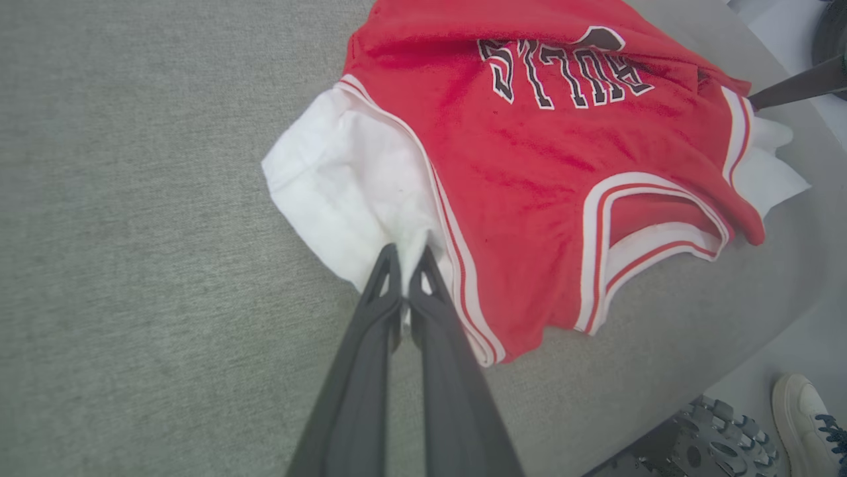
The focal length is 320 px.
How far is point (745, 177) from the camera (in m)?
0.252
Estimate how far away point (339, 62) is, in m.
0.196
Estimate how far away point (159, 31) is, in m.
0.175
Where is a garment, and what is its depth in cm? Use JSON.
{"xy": [529, 152], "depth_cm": 20.5}
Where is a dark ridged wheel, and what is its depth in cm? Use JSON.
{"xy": [714, 438], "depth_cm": 39.8}
